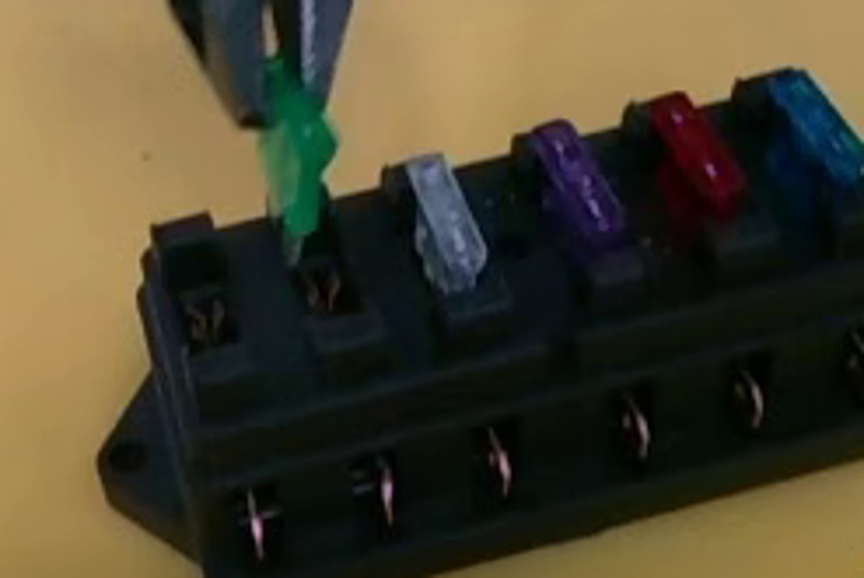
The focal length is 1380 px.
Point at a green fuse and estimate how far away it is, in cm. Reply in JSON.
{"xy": [295, 141], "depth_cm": 15.6}
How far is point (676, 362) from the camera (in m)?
0.17
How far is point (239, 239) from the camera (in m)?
0.17
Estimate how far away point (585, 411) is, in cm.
16.7
